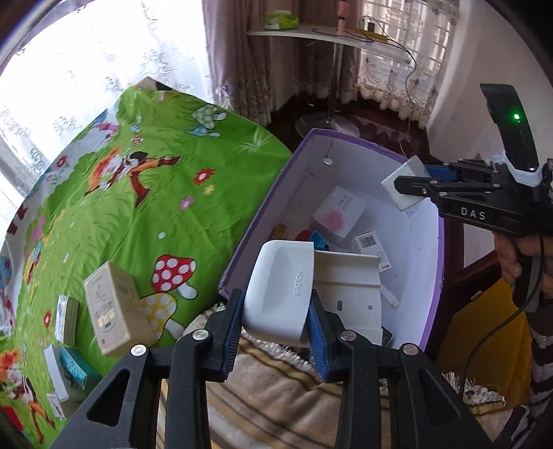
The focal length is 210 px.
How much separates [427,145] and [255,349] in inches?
64.88

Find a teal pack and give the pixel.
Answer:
[74,366]

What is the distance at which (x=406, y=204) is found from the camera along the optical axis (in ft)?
0.626

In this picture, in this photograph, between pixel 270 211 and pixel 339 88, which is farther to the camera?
pixel 339 88

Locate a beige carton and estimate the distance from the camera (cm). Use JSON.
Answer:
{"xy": [108, 311], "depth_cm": 16.1}

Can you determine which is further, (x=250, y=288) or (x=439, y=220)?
(x=439, y=220)

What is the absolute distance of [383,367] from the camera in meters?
0.061

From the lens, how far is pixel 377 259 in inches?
5.27

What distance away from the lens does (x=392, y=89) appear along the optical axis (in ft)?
3.455

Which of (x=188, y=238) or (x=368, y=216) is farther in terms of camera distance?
(x=368, y=216)

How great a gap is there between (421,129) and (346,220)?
5.056 feet

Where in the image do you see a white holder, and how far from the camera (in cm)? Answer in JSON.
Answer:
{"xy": [280, 286], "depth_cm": 11.1}

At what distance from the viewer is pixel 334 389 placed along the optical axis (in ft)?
0.378

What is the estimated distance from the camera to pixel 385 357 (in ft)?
0.212

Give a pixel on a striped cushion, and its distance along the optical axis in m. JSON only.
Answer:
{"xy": [277, 397], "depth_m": 0.113}

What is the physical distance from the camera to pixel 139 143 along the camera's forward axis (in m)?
0.367

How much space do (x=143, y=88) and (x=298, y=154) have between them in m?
0.369

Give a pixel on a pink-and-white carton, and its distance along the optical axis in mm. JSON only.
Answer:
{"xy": [337, 216], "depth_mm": 337}

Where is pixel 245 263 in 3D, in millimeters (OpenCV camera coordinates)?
(-33, 30, 258)

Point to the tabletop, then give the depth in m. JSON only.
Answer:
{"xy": [194, 213], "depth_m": 0.267}

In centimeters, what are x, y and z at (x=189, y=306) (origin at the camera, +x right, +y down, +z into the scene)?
(-9.2, 7.4, 21.4)

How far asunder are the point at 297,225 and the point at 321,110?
141.0cm

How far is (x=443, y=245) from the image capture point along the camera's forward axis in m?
0.220
